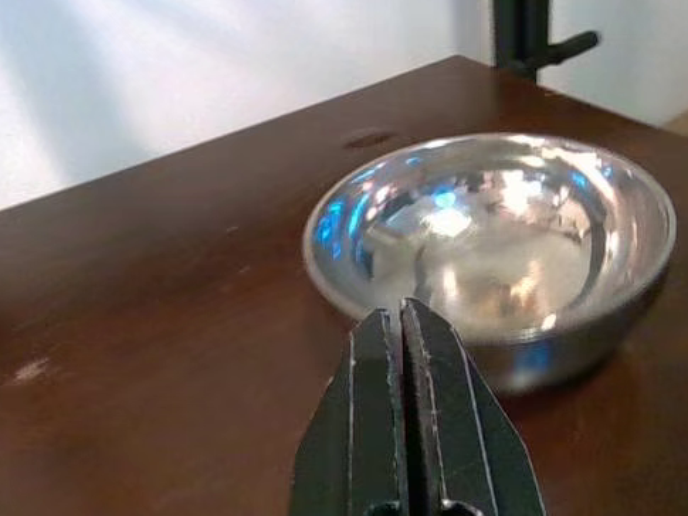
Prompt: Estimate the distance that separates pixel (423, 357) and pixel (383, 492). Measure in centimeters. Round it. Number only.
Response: 2

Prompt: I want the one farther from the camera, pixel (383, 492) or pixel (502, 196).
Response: pixel (502, 196)

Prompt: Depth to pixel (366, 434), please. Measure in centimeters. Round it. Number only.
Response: 7

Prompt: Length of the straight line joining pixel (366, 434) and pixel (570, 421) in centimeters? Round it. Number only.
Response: 20

